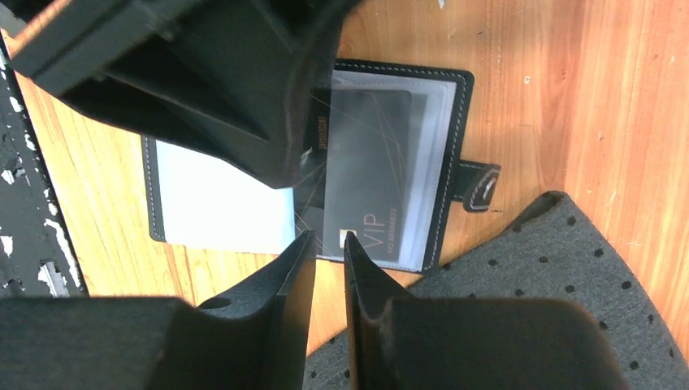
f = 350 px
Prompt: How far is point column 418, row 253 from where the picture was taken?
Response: The camera is 0.181 metres from point column 418, row 253.

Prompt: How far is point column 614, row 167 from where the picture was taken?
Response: The camera is 0.169 metres from point column 614, row 167.

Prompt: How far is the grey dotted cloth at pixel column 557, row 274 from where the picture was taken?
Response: The camera is 0.167 metres from the grey dotted cloth at pixel column 557, row 274.

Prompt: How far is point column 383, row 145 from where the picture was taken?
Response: The camera is 0.166 metres from point column 383, row 145.

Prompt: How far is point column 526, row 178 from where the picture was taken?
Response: The camera is 0.173 metres from point column 526, row 178.

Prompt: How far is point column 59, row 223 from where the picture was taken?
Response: The camera is 0.201 metres from point column 59, row 223.

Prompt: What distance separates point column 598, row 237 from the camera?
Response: 0.160 metres.

